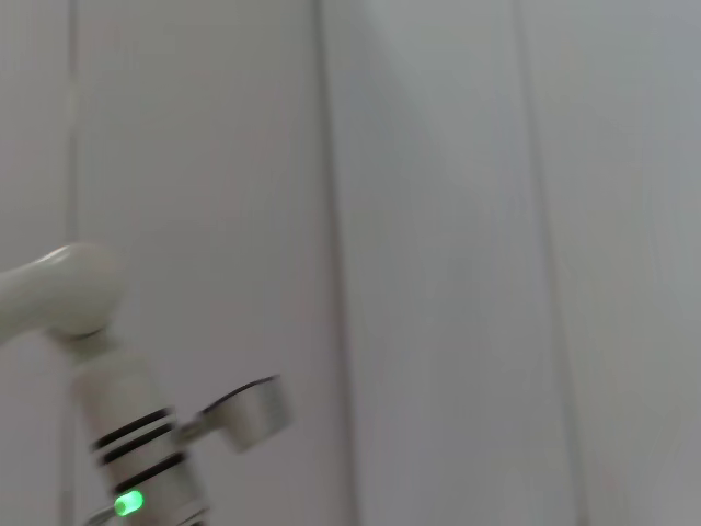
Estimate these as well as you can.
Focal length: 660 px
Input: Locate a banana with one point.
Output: Can't see any banana.
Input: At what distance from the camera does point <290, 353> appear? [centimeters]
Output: About 100.8 cm.
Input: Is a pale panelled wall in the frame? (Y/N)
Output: Y.
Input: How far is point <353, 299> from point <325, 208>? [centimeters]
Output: About 18.0 cm.
